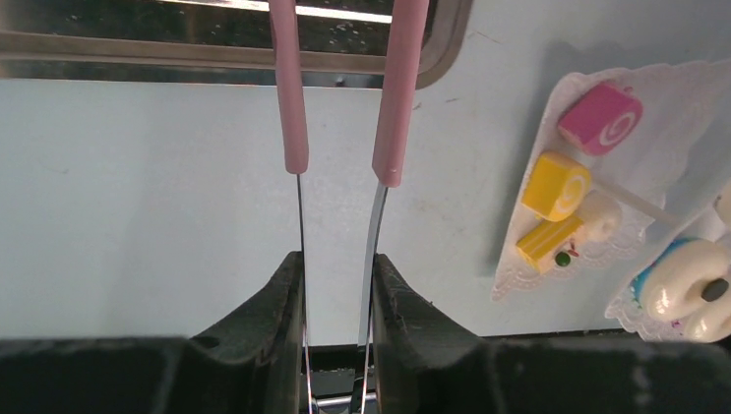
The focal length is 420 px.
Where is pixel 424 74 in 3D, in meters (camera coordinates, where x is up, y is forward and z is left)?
(0.092, 0.294, -0.040)

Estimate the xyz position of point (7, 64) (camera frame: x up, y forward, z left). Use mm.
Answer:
(68, 193, 171)

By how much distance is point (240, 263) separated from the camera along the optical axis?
1.058 ft

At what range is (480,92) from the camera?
1.108 ft

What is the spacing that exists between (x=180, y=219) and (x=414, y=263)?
8.67 inches

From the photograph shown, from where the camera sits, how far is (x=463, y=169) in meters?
0.374

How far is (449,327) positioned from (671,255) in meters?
0.303

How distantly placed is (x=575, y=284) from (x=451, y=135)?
35.3cm

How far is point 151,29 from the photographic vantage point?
0.719 feet

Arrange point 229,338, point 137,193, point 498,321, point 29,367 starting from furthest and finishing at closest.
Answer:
point 498,321
point 137,193
point 229,338
point 29,367

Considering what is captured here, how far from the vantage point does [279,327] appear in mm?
81

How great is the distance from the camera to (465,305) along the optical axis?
1.601ft

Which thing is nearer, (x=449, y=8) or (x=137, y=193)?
(x=137, y=193)

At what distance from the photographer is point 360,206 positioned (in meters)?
0.345

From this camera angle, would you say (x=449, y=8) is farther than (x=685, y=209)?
No

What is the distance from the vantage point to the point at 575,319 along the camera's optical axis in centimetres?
63.5

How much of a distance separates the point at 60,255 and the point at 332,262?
0.196m

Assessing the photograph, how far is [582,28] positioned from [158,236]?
1.195 feet

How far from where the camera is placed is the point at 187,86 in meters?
0.242

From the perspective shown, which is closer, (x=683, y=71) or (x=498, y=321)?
(x=683, y=71)

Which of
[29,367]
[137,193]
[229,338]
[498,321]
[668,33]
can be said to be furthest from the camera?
[498,321]

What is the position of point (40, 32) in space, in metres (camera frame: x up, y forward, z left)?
(0.086, 0.200, 0.160)

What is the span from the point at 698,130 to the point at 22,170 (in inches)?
25.42
